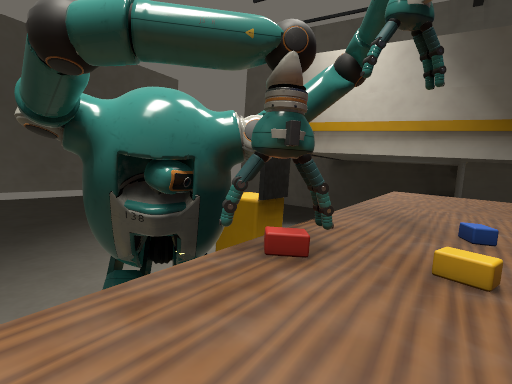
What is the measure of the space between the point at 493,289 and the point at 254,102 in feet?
26.200

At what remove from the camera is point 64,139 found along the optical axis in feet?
2.096

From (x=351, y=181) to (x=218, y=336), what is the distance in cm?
682.0

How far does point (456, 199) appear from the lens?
1.663 metres

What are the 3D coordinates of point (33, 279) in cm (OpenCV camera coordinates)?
(-166.2, 65.4, 219.5)

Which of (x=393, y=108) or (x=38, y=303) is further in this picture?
(x=393, y=108)

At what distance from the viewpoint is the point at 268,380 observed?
0.166 meters

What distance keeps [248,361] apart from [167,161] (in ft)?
1.843

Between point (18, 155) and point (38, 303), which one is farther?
point (18, 155)

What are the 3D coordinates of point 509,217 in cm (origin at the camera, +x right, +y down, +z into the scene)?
(86.1, 8.7, 99.8)

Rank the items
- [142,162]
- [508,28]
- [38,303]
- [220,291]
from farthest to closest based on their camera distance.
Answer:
[508,28] > [38,303] > [142,162] > [220,291]

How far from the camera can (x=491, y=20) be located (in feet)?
17.213

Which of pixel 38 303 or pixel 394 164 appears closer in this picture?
pixel 38 303

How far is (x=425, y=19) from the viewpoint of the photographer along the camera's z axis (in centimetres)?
52.5

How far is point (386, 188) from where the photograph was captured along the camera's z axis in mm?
6277

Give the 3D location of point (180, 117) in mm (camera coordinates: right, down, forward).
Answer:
(-169, -167, 659)

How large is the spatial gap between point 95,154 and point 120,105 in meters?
0.122

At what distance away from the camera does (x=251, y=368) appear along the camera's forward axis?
0.175 meters

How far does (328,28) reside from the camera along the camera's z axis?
677.4 centimetres

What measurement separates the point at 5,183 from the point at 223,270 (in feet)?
25.944

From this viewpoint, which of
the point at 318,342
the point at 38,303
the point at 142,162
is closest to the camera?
the point at 318,342

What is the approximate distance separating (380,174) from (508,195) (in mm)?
2652

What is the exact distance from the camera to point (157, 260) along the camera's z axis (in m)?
0.935
